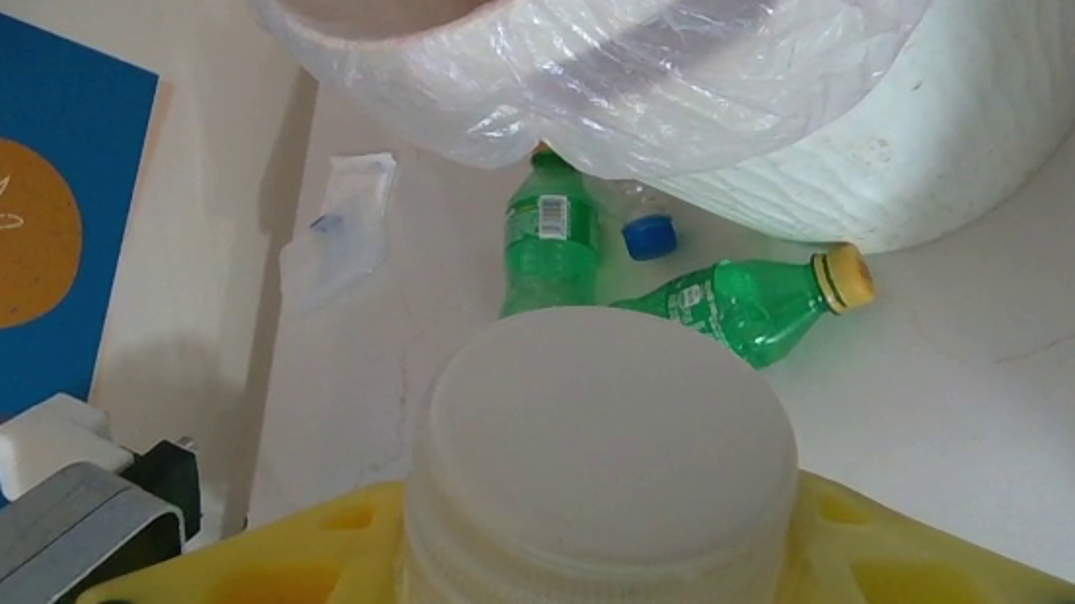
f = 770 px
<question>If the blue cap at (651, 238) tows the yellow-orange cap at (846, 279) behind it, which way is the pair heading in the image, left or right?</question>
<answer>Left</answer>
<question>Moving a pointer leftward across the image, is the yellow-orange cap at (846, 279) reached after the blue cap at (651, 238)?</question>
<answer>No</answer>
